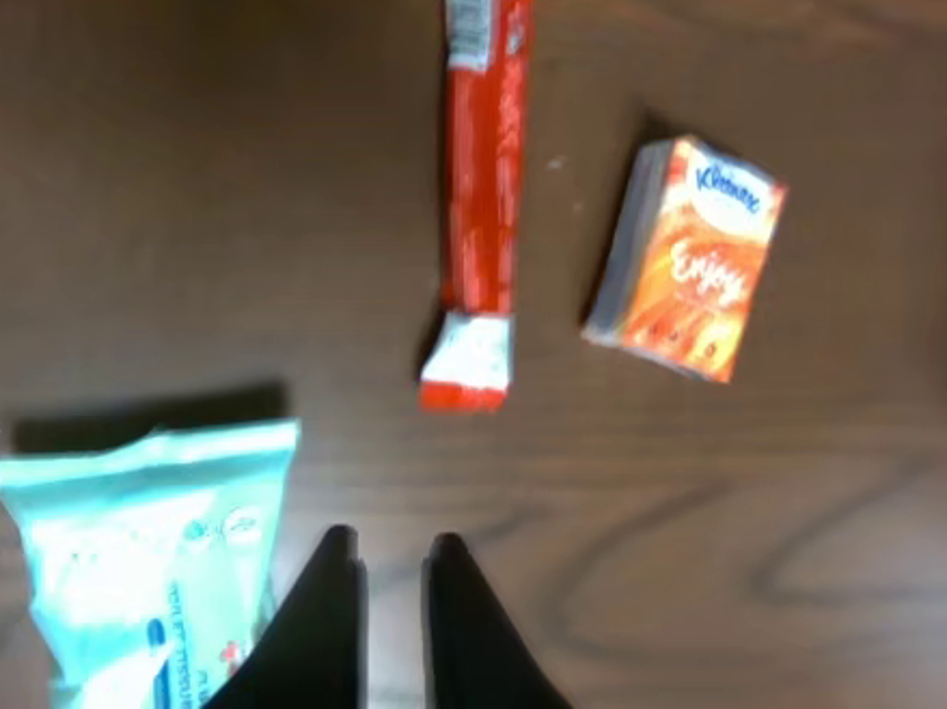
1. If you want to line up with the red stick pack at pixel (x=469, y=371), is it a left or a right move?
Hmm, right.
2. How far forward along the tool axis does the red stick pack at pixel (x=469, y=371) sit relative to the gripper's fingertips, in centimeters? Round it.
Estimated 14 centimeters.
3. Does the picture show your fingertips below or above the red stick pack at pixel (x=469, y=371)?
In the picture, the fingertips are below the red stick pack at pixel (x=469, y=371).
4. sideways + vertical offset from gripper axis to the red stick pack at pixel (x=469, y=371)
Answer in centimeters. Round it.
You'd move 2 centimeters to the right and 5 centimeters down.
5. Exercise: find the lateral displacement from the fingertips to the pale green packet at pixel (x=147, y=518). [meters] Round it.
0.08 meters to the left, more or less.
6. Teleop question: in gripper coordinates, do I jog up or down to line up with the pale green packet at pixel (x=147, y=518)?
It's down.
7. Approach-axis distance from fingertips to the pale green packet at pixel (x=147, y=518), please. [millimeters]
89 millimeters or so.
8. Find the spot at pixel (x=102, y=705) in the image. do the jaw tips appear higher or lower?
The jaw tips are higher in the image.
